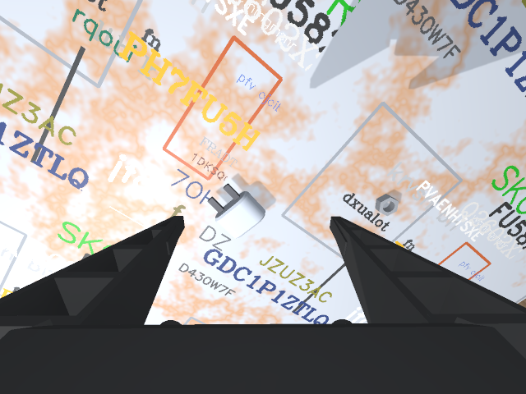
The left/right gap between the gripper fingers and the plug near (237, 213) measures 2.0 centimetres to the left.
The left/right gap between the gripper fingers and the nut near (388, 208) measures 14.2 centimetres to the right.
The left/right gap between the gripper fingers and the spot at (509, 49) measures 22.1 centimetres to the right.
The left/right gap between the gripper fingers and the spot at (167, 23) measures 7.4 centimetres to the left.
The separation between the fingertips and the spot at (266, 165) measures 12.8 centimetres.
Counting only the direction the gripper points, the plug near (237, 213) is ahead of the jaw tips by 10.2 centimetres.
